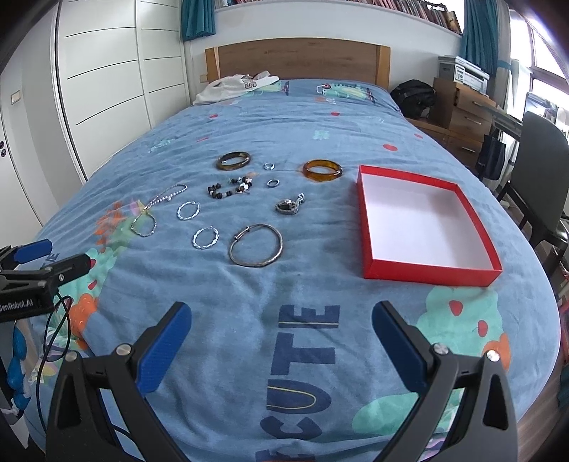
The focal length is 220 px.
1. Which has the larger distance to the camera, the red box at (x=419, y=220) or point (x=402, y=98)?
Point (x=402, y=98).
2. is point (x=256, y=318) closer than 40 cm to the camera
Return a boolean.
True
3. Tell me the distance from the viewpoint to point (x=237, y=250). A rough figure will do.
27 cm.
